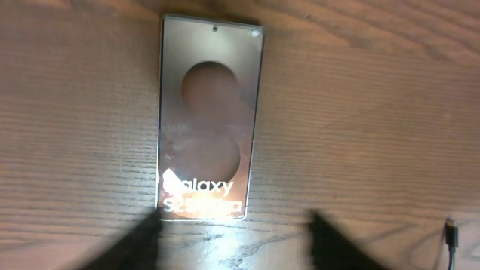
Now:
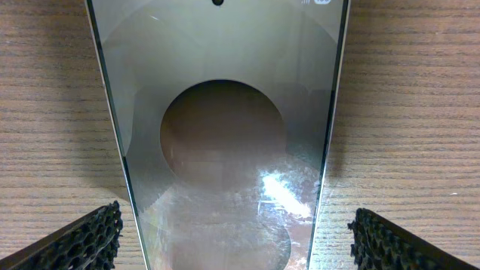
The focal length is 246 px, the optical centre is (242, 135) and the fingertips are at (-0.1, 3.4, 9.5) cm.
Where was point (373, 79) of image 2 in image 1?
[276, 72]
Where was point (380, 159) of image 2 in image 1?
[283, 114]
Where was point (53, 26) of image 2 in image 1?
[139, 34]
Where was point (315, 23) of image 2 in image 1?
[251, 43]
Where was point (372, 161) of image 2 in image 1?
[279, 114]
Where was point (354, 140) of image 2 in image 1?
[269, 101]
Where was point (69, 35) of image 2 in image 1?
[146, 38]
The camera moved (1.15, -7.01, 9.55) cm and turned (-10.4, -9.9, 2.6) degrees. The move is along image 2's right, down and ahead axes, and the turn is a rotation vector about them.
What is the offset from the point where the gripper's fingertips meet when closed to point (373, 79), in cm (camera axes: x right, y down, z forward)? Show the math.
In image 1: (276, 72)
Lens distortion: small
Corrected for the turn = (276, 72) rotated by (10.4, 9.9, -2.6) degrees = (321, 15)
Shift in y = 15 - 79 = -64 px
Pixels from centre = 15 - 135 = -120 px
Depth = (focal length * move down - pixels from centre * move ahead) / shift = (246 * (-7.01) - (-120) * 9.55) / (-64) = (-1724.46 - (-1146)) / (-64) = -578.46 / (-64) = 9.0 cm
Right of the camera = (x - centre x) * depth / focal length = (373 - 242) * 9.0 / 246 = 4.8 cm
Down from the camera = (y - centre y) * depth / focal length = (79 - 135) * 9.0 / 246 = -2.0 cm
Offset = (right, down, depth) - fingertips = (4.8, -2.0, 9.0) - (-0.1, 3.4, 9.5) = (4.9, -5.4, -0.5) cm
Between the fingers? no
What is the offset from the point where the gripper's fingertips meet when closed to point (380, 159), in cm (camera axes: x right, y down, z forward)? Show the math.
In image 1: (283, 114)
Lens distortion: small
Corrected for the turn = (283, 114) rotated by (10.4, 9.9, -2.6) degrees = (329, 63)
Shift in y = 63 - 159 = -96 px
Pixels from centre = 63 - 135 = -72 px
Depth = (focal length * move down - pixels from centre * move ahead) / shift = (246 * (-7.01) - (-72) * 9.55) / (-96) = (-1724.46 - (-687.6)) / (-96) = -1036.86 / (-96) = 10.8 cm
Right of the camera = (x - centre x) * depth / focal length = (380 - 242) * 10.8 / 246 = 6.1 cm
Down from the camera = (y - centre y) * depth / focal length = (159 - 135) * 10.8 / 246 = 1.1 cm
Offset = (right, down, depth) - fingertips = (6.1, 1.1, 10.8) - (-0.1, 3.4, 9.5) = (6.2, -2.3, 1.3) cm
Between the fingers? no
